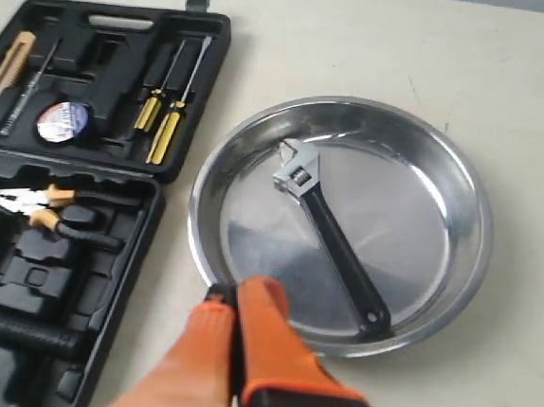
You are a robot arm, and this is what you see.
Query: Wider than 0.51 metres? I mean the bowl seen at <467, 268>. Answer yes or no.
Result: No
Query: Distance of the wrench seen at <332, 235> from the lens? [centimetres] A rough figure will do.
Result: 40 centimetres
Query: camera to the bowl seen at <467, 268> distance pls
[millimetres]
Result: 350 millimetres
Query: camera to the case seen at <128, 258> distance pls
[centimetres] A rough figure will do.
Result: 39 centimetres
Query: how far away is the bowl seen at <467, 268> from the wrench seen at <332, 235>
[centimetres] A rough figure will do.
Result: 10 centimetres
